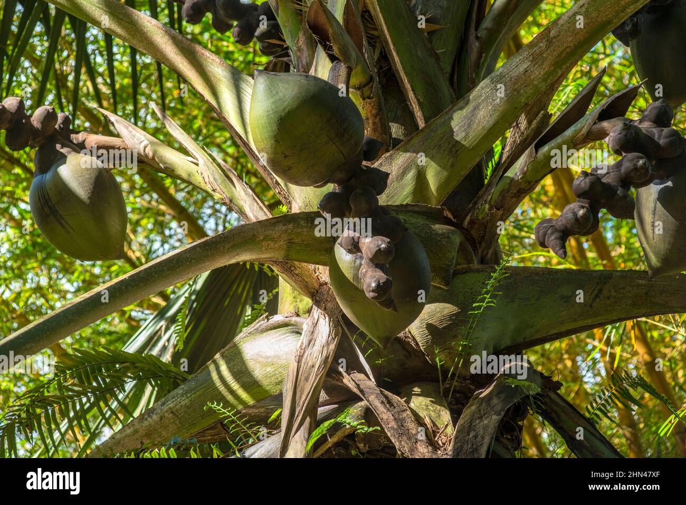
Operator: camera distance: the small green fern near (477, 314) less than the green coconut near (304, 128)? True or false?
Robot: false
Operator: Say the depth of the fruit bunch near (372, 237). (Unit: feet)
Robot: about 10.7 ft
Operator: Does pixel (236, 353) appear closer to the camera than the bilobed fruit near (400, 293) in this picture? True or false?
Robot: false
Operator: Let me know the depth of pixel (479, 361). (Unit: feet)
Robot: about 12.6 ft
Operator: Please tell me the depth of pixel (366, 102) as seen from the camera. (Unit: feet)
Robot: about 12.9 ft
